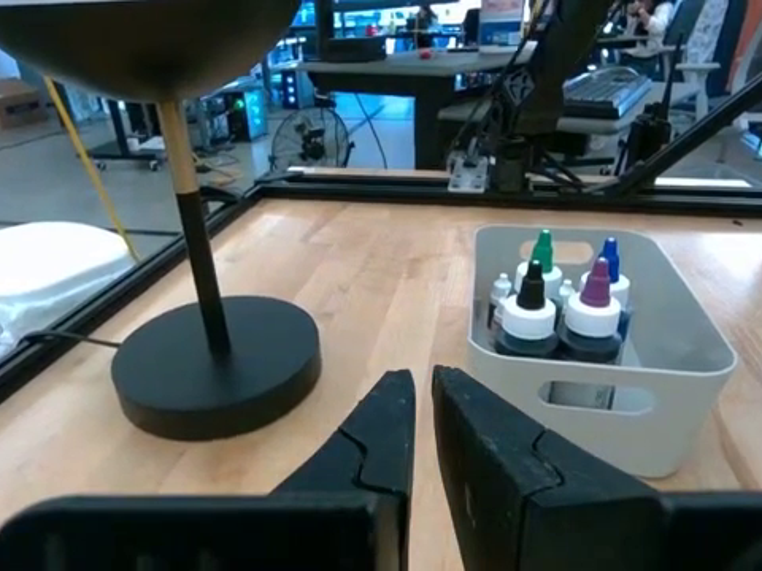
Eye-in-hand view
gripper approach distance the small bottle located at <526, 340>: 15.5 cm
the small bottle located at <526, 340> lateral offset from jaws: right by 7.4 cm
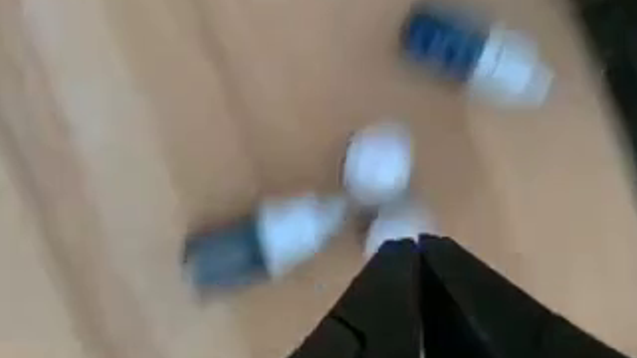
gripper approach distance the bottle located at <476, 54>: 8.7 cm
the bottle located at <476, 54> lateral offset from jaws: right by 2.6 cm
